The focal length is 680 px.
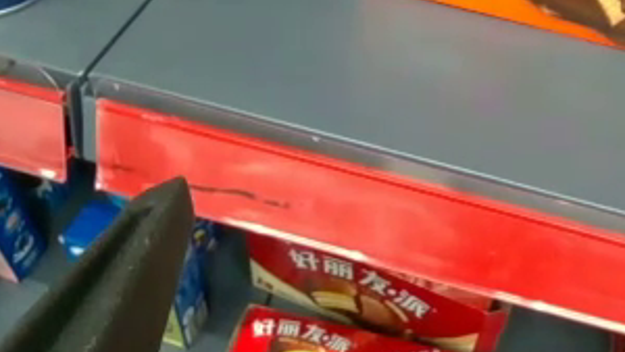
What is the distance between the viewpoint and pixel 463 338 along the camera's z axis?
0.583m

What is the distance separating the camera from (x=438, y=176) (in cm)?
27.0

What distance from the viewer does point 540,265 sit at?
26.9cm

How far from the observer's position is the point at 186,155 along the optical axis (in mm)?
299

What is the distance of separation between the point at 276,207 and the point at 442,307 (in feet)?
1.045

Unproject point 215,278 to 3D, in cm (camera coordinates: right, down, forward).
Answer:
(-9.3, 10.2, 70.2)

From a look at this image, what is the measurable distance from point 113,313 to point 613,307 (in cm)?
23.1

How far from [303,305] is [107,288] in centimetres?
59.0

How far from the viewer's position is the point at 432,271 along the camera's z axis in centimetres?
28.8

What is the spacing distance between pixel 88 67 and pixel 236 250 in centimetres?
42.7

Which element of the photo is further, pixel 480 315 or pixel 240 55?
pixel 480 315

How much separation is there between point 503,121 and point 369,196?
0.216 feet

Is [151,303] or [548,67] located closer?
[151,303]

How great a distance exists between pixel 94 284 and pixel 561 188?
0.208m

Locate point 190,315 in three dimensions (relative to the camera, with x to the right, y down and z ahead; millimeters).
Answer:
(-110, 130, 654)

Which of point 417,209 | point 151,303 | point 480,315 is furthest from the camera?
point 480,315

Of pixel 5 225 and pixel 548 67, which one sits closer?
pixel 548 67

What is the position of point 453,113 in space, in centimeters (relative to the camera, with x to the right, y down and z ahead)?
(6.0, -2.7, 28.9)

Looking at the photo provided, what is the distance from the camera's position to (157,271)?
110 mm

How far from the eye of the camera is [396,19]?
0.331m

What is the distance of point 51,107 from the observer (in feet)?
1.010

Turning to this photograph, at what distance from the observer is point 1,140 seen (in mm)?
329

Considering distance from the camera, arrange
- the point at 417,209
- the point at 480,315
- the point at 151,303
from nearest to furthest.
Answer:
the point at 151,303 → the point at 417,209 → the point at 480,315
